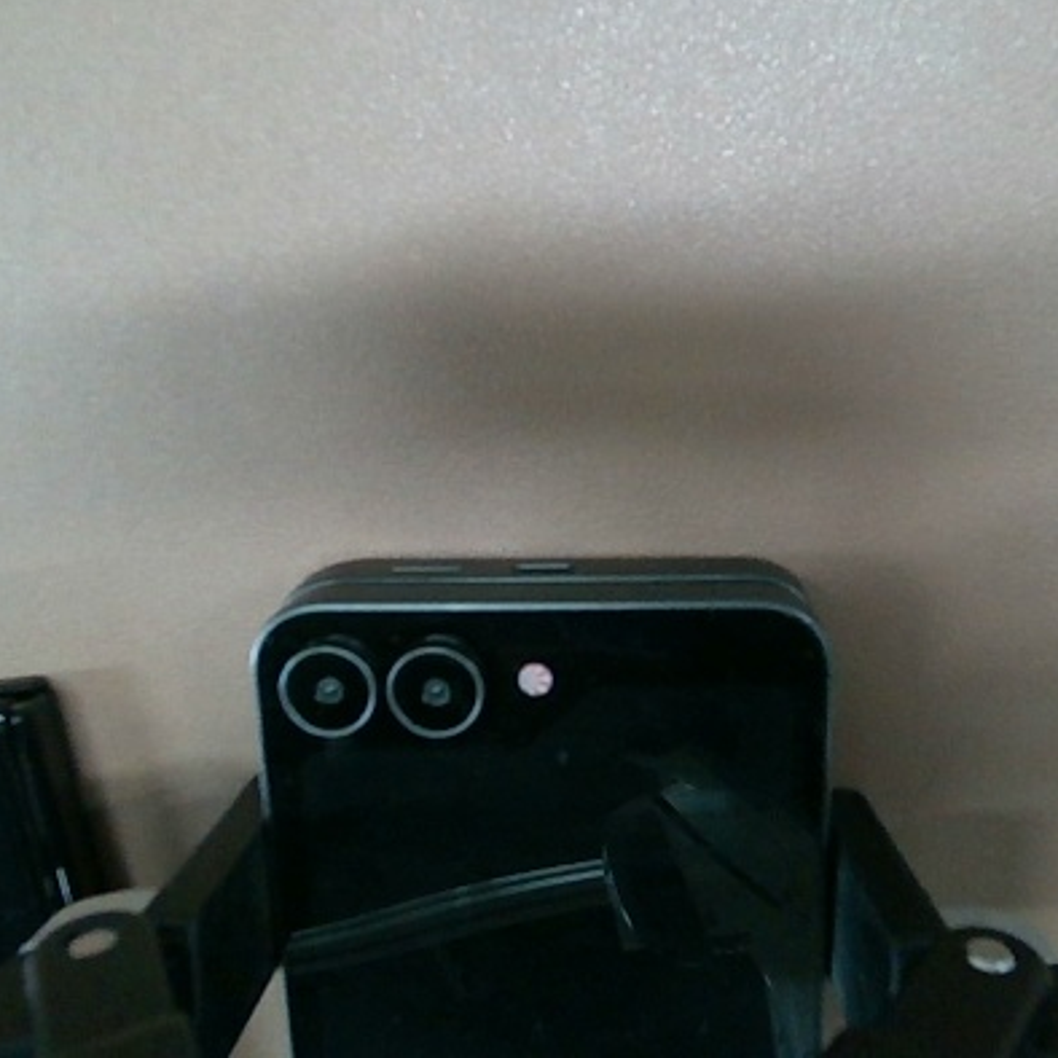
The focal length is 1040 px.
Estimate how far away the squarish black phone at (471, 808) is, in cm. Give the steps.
True size ≈ 6.9 cm
Edges: (267, 808), (825, 808)
Size in the image = 825 - 267 = 558 px
Depth = focal length * true size / size in the image = 1040 * 6.9 / 558 = 12.9 cm
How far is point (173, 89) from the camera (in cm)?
12.7
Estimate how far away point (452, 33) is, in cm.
12.3
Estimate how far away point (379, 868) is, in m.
0.13
